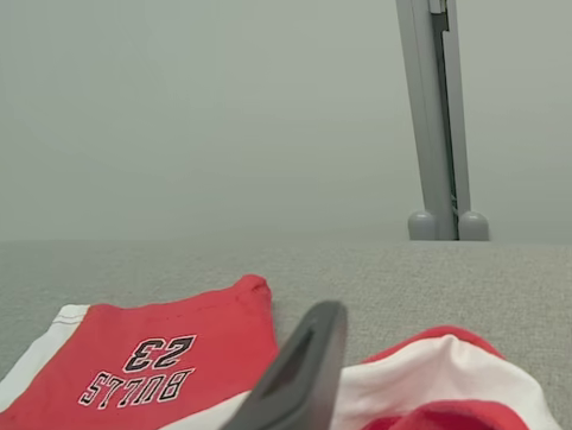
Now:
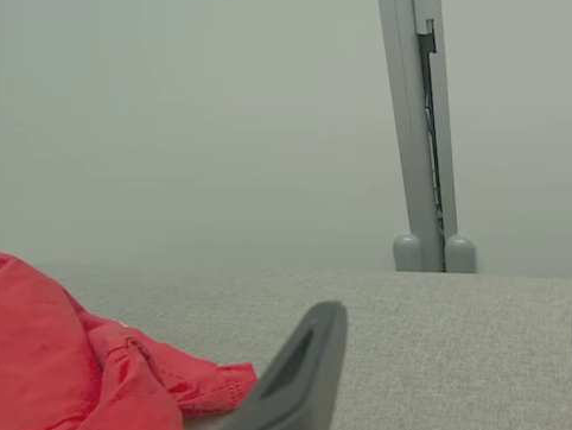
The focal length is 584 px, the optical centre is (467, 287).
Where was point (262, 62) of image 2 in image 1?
[280, 44]
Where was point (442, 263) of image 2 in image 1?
[456, 236]
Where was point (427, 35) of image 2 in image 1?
[441, 13]
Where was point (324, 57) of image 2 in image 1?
[340, 39]
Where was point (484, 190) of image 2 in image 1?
[497, 168]
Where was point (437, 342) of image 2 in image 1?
[458, 300]
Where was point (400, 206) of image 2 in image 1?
[414, 184]
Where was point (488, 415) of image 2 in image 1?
[509, 360]
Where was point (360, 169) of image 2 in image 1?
[375, 148]
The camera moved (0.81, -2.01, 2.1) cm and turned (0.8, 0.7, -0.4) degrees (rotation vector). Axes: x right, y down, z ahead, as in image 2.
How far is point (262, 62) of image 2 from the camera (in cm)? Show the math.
Same point in image 1: (280, 44)
Lens distortion: small
Without the rotation = (280, 44) rotated by (-0.8, -0.7, 0.4) degrees = (275, 51)
Shift in x = 275 − 262 = 13 px
Pixels from centre = 275 − 467 = -192 px
Depth = (focal length × move right − pixels from centre × move ahead) ÷ shift = (584 × 0.81 − (-192) × 2.1) ÷ 13 = (473.04 − (-403.2)) ÷ 13 = 876.24 ÷ 13 = 67.4 cm
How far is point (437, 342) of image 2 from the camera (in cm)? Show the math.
Same point in image 1: (458, 300)
Lens distortion: small
Without the rotation = (458, 300) rotated by (-0.8, -0.7, 0.4) degrees = (451, 308)
Shift in y = 308 − 342 = -34 px
Pixels from centre = 308 − 287 = 21 px
Depth = (focal length × move down − pixels from centre × move ahead) ÷ shift = (584 × (-2.01) − 21 × 2.1) ÷ (-34) = (-1173.84 − 44.1) ÷ (-34) = -1217.94 ÷ (-34) = 35.8 cm
